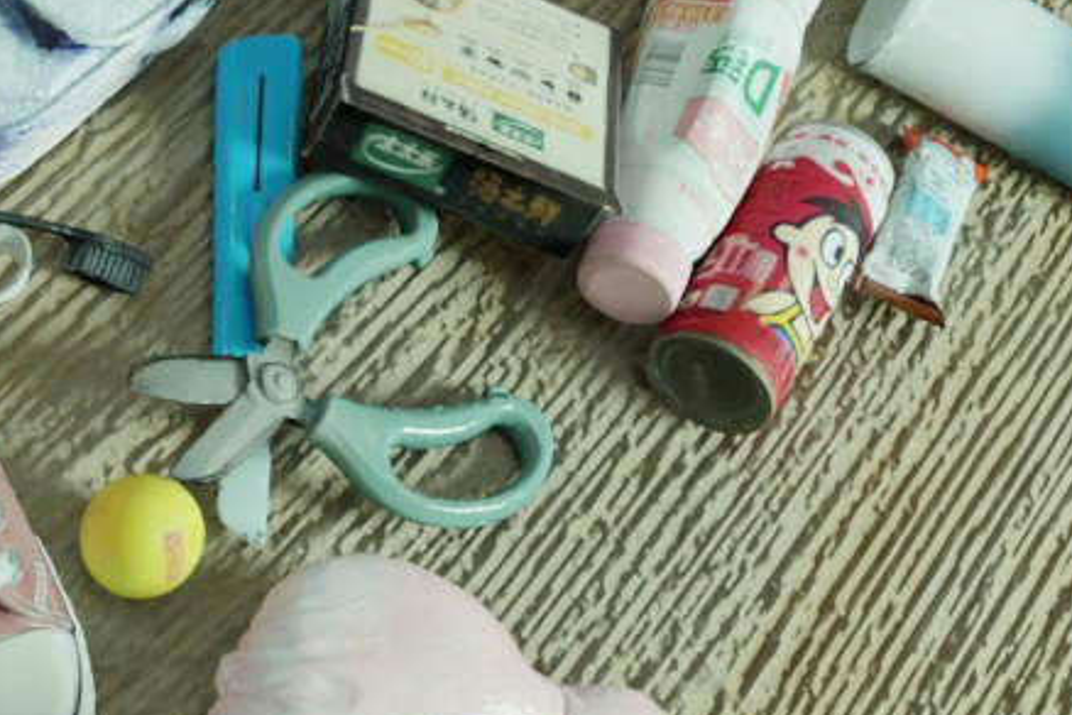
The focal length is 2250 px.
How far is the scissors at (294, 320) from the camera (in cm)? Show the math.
Opposite edges: (299, 181), (488, 525)
Physical size across the line of sight ≈ 14.0 cm
Size in pixels = sqrt((488 - 299)^2 + (525 - 181)^2) = 393 px
Depth = focal length * physical size / size in pixels = 2250 * 14.0 / 393 = 80.2 cm
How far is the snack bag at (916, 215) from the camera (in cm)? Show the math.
Opposite edges: (950, 141), (899, 309)
Physical size across the line of sight ≈ 7.4 cm
Size in pixels = sqrt((950 - 899)^2 + (309 - 141)^2) = 176 px
Depth = focal length * physical size / size in pixels = 2250 * 7.4 / 176 = 94.6 cm
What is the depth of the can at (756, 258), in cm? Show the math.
Opposite edges: (865, 135), (689, 418)
Physical size across the line of sight ≈ 13.2 cm
Size in pixels = sqrt((865 - 689)^2 + (418 - 135)^2) = 333 px
Depth = focal length * physical size / size in pixels = 2250 * 13.2 / 333 = 89.2 cm
